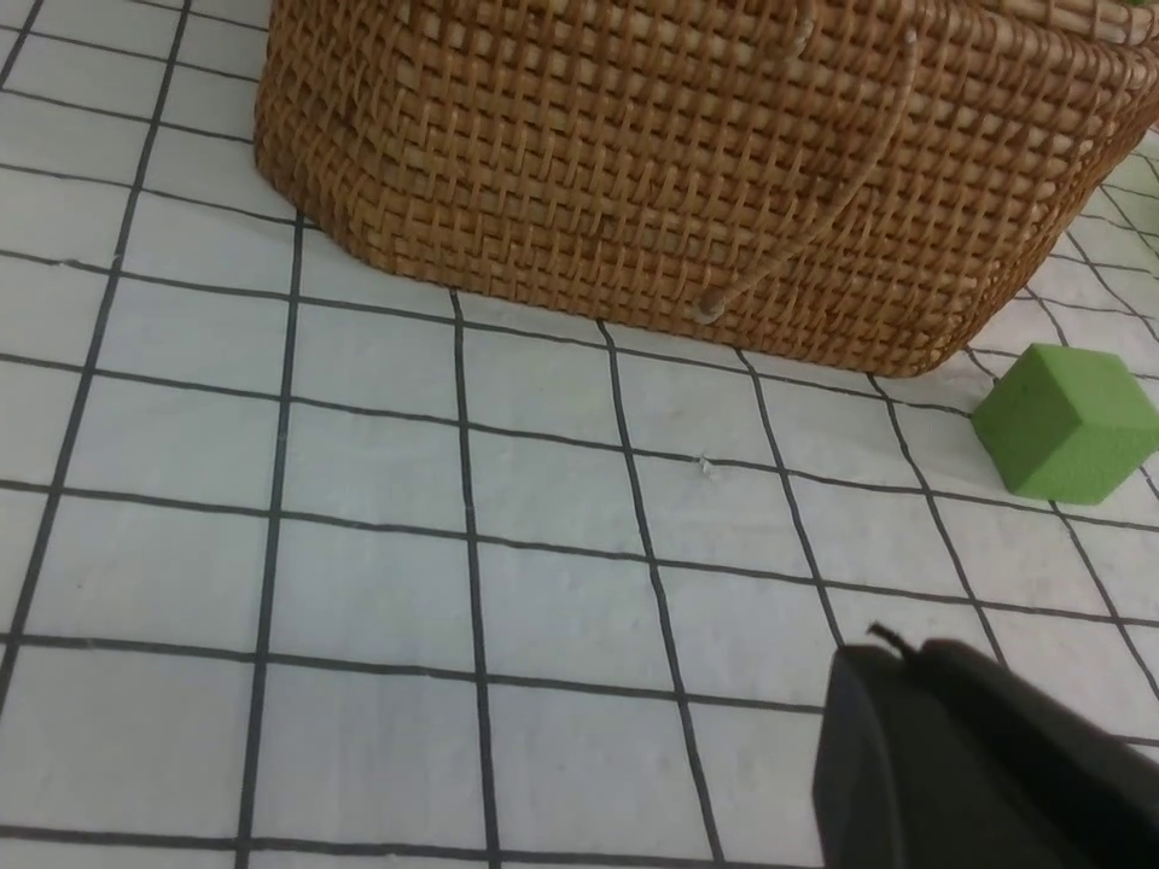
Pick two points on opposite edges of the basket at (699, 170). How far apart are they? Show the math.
Real size ≈ 24.1 cm
Edges: (275, 188), (1093, 188)
Size in the image = 1093 - 275 = 818 px
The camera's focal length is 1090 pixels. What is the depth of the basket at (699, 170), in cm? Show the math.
Depth = focal length * real size / size in the image = 1090 * 24.1 / 818 = 32.1 cm
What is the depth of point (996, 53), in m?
0.28
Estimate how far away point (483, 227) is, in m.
0.31
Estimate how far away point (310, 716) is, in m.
0.22
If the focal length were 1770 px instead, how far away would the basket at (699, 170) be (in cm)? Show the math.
Depth = focal length * real size / size in the image = 1770 * 24.1 / 818 = 52.1 cm
